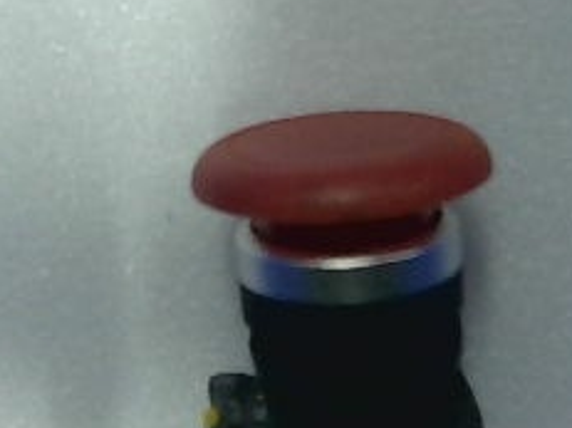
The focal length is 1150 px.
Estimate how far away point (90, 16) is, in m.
0.165
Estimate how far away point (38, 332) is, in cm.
17.3
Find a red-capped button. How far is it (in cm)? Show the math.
Pixel: (370, 174)
Edge pixels: (194, 181), (481, 181)
Span in the image = 481 - 194 = 287 px
Actual span ~ 3.5 cm
Depth = focal length * actual span / span in the image = 1150 * 3.5 / 287 = 14.0 cm
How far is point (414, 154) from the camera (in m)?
0.139
